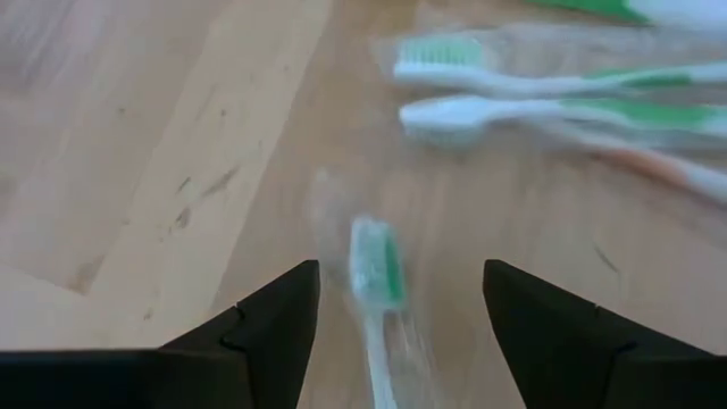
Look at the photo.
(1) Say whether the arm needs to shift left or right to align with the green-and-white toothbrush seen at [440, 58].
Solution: I'm going with right.
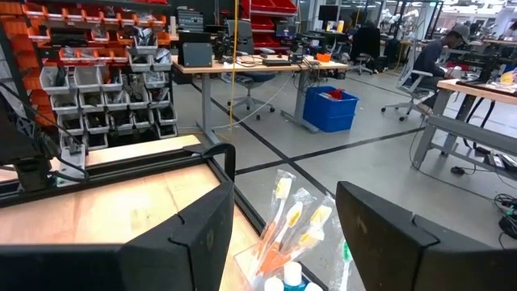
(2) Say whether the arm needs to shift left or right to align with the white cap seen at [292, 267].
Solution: I'm going with right.
